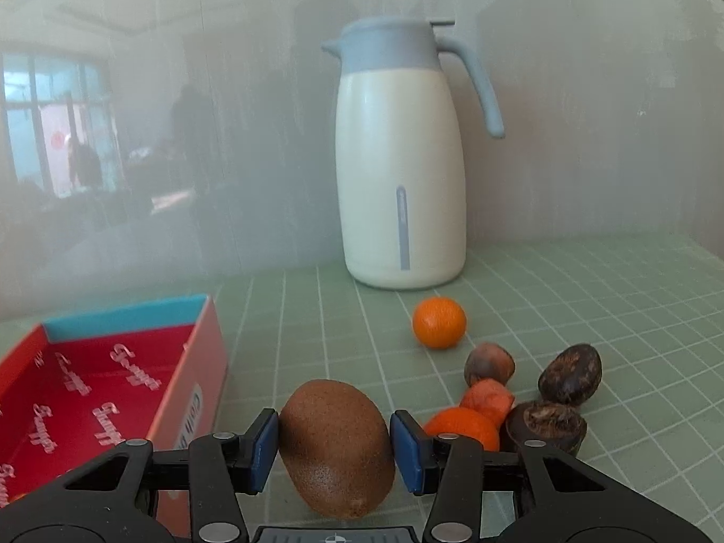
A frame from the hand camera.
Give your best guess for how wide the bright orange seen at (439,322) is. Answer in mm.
Approx. 40 mm
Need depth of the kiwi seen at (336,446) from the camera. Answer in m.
Approx. 0.125 m
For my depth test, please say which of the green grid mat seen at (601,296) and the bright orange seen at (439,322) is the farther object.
The green grid mat
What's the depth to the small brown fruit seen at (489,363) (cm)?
Approx. 21.8 cm
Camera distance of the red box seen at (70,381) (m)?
Approx. 0.286 m
